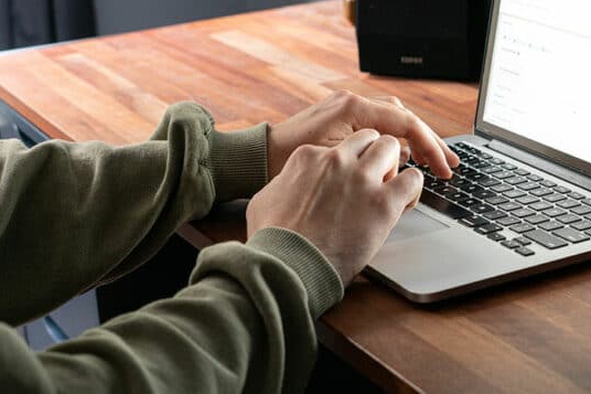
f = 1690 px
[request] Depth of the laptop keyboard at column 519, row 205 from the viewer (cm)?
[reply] About 132.0cm
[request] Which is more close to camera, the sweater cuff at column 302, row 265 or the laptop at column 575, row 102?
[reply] The sweater cuff
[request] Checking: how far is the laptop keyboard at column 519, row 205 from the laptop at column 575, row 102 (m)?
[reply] About 0.108m
